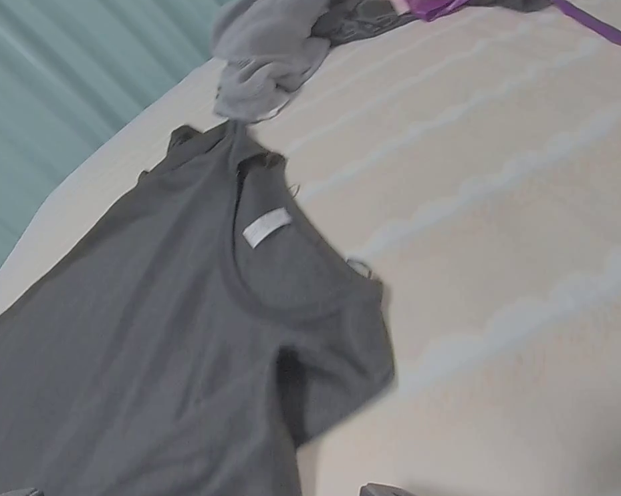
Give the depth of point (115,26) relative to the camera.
126.6 centimetres
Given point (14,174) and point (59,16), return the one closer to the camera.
Point (59,16)
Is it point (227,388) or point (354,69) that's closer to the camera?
Point (227,388)
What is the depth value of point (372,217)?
20.7 centimetres
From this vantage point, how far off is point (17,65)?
120.4 centimetres
